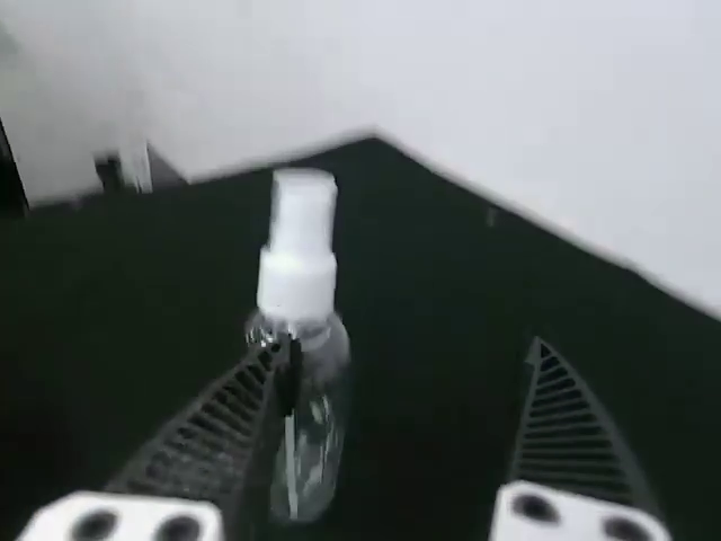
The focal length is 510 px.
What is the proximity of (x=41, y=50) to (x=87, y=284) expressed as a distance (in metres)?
1.219

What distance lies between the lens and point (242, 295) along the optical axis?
13.44 inches

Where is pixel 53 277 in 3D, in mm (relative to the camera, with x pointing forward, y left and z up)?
(348, 203, -10)

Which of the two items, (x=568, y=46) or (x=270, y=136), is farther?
(x=270, y=136)

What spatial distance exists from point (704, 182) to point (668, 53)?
9.2cm

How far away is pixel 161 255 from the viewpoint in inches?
14.65

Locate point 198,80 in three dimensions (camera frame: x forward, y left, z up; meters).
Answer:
(0.906, 0.273, 0.322)

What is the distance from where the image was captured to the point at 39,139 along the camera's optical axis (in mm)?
1460

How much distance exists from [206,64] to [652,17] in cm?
70.4

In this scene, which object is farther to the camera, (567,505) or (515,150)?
(515,150)

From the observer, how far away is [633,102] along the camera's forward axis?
14.65 inches

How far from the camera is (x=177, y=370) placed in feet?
0.939

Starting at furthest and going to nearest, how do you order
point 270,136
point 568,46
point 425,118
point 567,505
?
point 270,136, point 425,118, point 568,46, point 567,505

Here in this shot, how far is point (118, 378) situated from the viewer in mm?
284

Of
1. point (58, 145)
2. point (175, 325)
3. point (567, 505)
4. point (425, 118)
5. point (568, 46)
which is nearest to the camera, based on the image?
point (567, 505)

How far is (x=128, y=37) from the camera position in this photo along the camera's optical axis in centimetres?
103.0

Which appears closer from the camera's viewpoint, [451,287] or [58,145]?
[451,287]

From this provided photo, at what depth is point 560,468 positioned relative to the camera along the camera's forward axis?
0.086 metres

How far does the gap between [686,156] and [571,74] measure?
0.343ft

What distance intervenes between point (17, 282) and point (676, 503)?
399mm

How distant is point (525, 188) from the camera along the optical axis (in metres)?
0.480

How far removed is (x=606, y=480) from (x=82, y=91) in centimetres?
146.2

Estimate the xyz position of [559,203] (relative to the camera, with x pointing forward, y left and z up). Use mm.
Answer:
(458, -183, 54)
